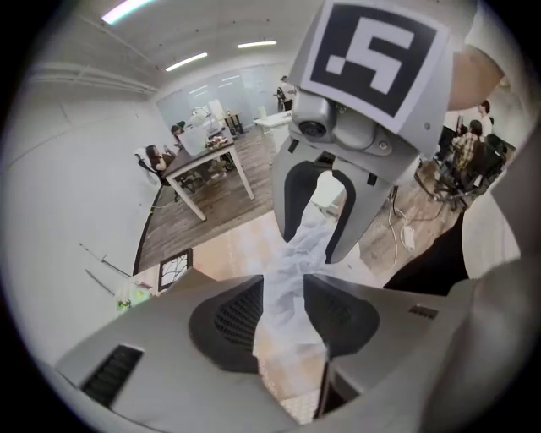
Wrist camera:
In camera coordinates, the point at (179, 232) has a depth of 1.4 m.
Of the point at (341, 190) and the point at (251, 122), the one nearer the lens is the point at (341, 190).
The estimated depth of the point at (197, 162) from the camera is 1.0 m.
